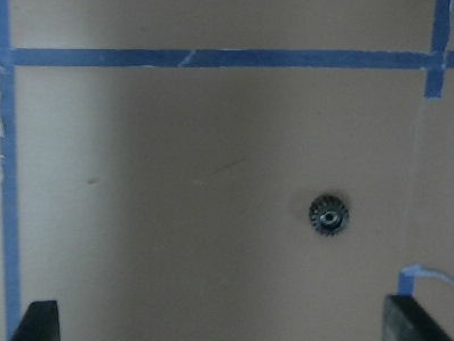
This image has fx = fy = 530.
In this image, is the small black bearing gear less than 7.6 inches from the tips of the fingers? (Y/N)
Y

